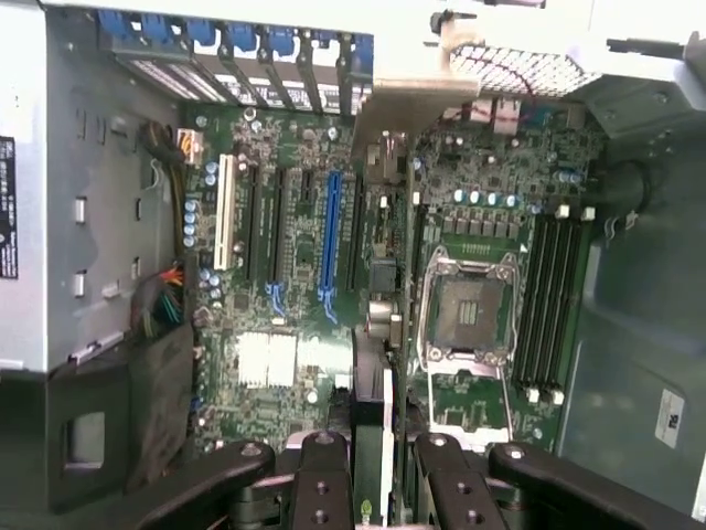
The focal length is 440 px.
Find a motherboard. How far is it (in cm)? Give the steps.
Position in the image: (298, 231)
Edges: (199, 277), (582, 282)
Span in pixels = √((582 - 199)² + (282 - 277)²) = 383 px
Physical span ≈ 30.5 cm
Depth = focal length × physical span / span in pixels = 440 × 30.5 / 383 = 35.0 cm
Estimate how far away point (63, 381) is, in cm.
20.9
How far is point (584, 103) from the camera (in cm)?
29.6
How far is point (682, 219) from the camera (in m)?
0.25
